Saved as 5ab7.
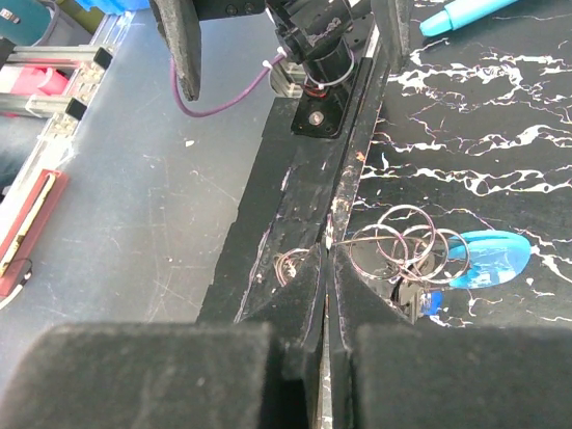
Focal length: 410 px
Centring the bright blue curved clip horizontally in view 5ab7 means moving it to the left.
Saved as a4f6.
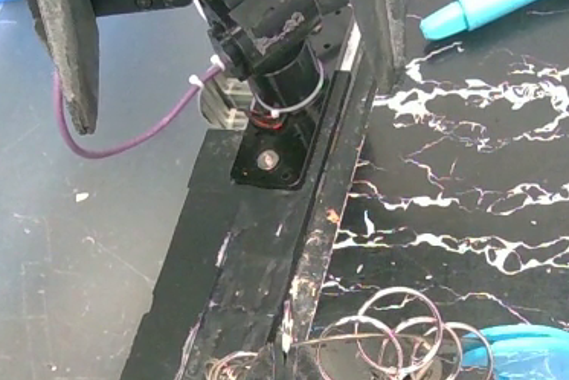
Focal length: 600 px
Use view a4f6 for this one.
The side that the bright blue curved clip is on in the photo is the right.
